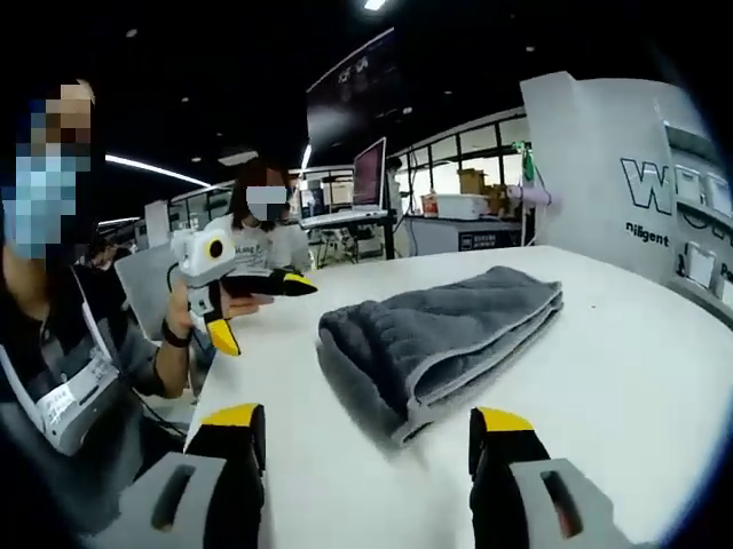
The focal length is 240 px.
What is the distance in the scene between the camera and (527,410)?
158 millimetres

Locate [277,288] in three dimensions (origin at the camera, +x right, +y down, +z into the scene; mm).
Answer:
(-133, -8, 340)

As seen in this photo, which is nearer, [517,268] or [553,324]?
[553,324]

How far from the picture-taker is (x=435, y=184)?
15.265ft

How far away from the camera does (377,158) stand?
2.279 ft

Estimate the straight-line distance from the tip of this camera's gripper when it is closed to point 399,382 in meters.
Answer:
0.03

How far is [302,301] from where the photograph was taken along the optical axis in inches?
17.07

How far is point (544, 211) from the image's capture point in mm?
2107

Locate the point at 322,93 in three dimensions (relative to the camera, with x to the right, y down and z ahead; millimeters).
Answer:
(-187, -827, 719)

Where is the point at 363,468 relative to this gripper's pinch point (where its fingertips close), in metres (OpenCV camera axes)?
(-0.014, 0.063, 0.006)

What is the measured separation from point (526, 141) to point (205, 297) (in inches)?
161.18

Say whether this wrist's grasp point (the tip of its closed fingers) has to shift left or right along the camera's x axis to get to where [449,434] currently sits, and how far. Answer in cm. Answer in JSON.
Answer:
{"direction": "right", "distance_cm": 5.1}

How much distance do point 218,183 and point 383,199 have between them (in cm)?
633.8

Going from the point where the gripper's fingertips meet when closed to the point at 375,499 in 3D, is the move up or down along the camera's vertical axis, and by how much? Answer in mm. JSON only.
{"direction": "down", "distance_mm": 72}

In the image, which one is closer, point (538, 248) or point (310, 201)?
point (538, 248)

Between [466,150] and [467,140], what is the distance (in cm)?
21.1

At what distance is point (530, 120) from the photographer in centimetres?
179.6

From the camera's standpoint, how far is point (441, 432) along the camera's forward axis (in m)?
0.16

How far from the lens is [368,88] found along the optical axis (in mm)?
558

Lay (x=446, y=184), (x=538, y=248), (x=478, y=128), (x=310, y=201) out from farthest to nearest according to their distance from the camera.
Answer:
(x=310, y=201), (x=446, y=184), (x=478, y=128), (x=538, y=248)

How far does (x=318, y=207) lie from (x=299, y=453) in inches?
248.57

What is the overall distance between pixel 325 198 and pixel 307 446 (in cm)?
632.8

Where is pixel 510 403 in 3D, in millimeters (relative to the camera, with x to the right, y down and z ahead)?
(125, 96, 170)

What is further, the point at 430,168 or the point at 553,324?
the point at 430,168

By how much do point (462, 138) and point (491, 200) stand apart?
2238 mm

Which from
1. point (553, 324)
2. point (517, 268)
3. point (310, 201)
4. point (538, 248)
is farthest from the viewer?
point (310, 201)

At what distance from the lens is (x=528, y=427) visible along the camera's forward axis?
0.07m
